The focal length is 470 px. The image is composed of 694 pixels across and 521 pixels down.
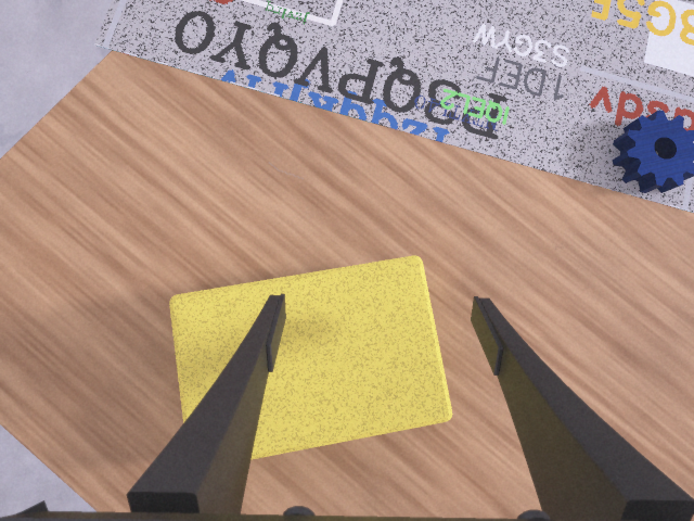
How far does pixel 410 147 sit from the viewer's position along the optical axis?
22.4cm

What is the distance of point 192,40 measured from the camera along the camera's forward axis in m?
0.226

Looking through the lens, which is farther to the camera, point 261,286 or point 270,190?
point 270,190

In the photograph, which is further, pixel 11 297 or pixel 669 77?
pixel 669 77

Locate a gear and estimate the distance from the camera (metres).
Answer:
(666,145), 0.223 metres

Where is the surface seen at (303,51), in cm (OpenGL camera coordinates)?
(-2.1, 10.1, -22.8)

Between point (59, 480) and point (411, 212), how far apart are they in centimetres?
119.8

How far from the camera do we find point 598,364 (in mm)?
212

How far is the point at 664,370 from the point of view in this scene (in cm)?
21.4

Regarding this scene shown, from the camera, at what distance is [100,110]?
218 millimetres

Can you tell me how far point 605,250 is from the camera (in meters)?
0.221

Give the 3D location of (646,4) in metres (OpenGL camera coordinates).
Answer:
(0.154, 0.131, -0.242)

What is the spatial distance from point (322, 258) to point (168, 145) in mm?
88

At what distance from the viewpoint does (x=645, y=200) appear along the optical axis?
0.741 ft

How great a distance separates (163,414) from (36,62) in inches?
19.44

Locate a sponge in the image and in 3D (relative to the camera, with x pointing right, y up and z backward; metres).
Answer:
(326, 354), at (-0.008, -0.036, -0.181)

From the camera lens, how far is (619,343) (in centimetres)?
21.4

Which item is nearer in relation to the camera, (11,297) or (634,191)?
(11,297)

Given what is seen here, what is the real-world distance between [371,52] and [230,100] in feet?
0.236
